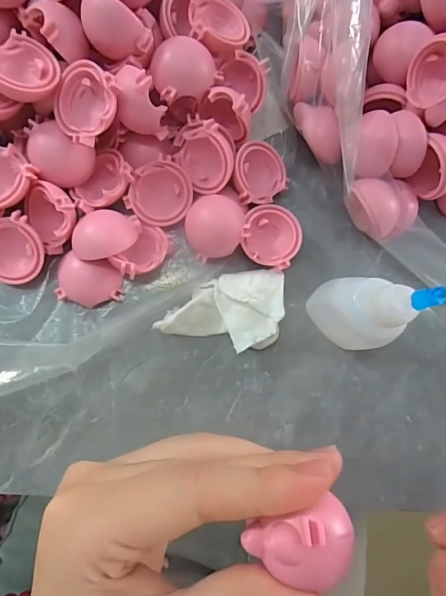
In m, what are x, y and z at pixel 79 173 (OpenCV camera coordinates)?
(-0.066, -0.057, 0.187)

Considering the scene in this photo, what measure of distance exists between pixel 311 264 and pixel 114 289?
0.329ft

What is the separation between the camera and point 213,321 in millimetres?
198

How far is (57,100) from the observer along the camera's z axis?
17.6 cm

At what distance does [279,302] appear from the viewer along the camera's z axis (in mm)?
197

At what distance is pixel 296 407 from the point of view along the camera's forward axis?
0.666 ft

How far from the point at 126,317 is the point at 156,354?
0.076 feet

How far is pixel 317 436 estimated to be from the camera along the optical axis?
0.20 metres

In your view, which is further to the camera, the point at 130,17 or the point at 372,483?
the point at 372,483

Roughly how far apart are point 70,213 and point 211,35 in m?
0.10

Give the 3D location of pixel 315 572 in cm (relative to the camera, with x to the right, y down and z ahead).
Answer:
(2.6, 7.7, 11.5)

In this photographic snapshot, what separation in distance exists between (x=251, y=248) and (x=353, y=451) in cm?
11.2

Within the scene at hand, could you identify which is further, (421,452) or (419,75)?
(421,452)

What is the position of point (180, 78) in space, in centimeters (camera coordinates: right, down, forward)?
(-1.9, -9.6, 18.0)

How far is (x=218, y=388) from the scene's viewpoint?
0.20 metres

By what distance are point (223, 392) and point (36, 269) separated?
0.10 meters

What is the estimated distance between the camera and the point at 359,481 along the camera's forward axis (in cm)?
20.1

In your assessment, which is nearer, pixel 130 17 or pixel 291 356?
pixel 130 17

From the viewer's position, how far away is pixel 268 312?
0.651ft

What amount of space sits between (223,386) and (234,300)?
0.04 m

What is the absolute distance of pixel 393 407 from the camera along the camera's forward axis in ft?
0.69
